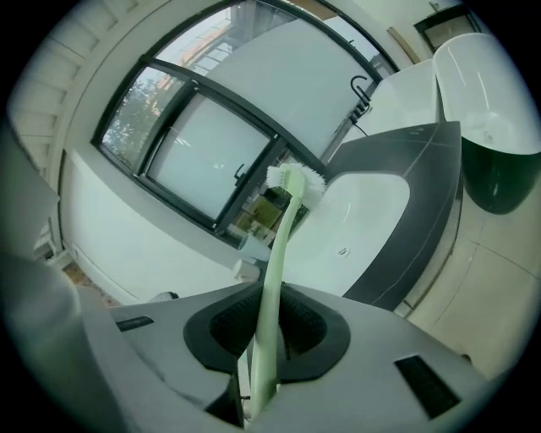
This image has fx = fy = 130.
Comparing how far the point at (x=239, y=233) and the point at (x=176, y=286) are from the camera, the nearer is the point at (x=176, y=286).
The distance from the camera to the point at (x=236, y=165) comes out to 1207 millimeters.
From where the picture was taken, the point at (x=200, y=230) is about 1137 millimeters away.
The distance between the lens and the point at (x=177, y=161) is 1081 millimeters.
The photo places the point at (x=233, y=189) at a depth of 1251 millimeters.
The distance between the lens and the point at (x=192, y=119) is 1003 millimeters.
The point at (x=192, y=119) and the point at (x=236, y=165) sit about 689 millimeters from each other.
